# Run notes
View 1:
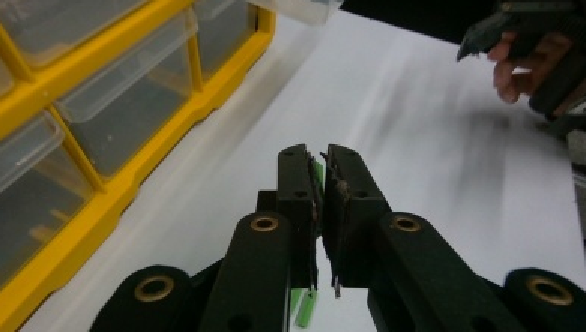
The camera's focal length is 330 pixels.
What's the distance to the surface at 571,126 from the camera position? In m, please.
0.208
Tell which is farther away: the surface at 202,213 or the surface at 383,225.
surface at 202,213
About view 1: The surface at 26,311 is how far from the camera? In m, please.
0.184
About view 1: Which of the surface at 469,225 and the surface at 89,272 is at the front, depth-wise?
surface at 89,272
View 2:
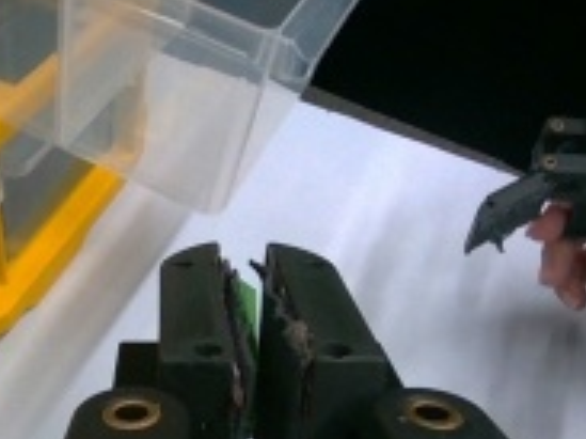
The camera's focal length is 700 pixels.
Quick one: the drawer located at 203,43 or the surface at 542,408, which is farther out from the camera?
surface at 542,408
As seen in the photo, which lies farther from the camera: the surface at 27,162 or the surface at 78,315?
surface at 78,315
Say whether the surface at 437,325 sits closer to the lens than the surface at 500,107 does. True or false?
True
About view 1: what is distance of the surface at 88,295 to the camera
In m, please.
0.206
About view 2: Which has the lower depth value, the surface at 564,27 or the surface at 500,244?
surface at 500,244
